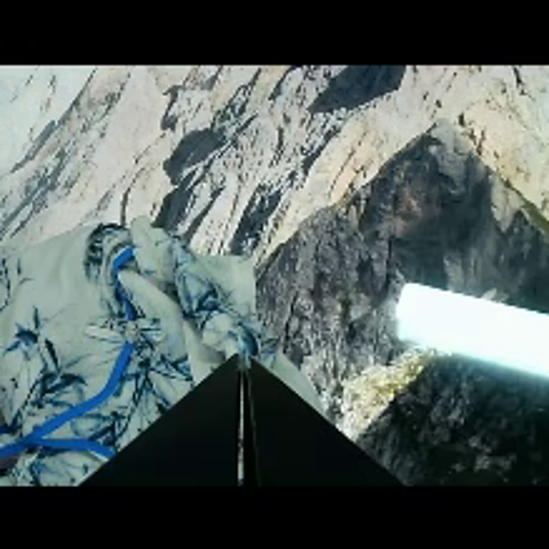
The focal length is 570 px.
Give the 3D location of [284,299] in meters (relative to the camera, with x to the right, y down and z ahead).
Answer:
(0.009, 0.024, 0.540)

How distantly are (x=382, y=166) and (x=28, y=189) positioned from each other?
0.403 m

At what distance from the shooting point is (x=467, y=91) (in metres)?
0.604

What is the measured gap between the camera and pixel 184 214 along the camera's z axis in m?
0.610

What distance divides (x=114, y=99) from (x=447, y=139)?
39.6cm

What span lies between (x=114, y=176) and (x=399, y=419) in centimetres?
40.9

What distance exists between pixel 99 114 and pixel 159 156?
11.3cm

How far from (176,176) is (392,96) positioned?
0.244 m

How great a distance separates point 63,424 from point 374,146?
402 mm

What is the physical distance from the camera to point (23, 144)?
699 millimetres

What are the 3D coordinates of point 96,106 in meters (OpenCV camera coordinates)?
(-0.219, -0.206, 0.708)

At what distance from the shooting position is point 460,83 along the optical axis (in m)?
0.611

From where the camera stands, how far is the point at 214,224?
0.597 meters

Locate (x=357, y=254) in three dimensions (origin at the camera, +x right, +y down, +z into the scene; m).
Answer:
(0.077, -0.019, 0.547)

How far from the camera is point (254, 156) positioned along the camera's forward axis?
0.628m

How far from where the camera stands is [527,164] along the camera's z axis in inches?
21.78

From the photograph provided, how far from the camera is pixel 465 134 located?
0.581 m

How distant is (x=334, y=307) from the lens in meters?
0.528
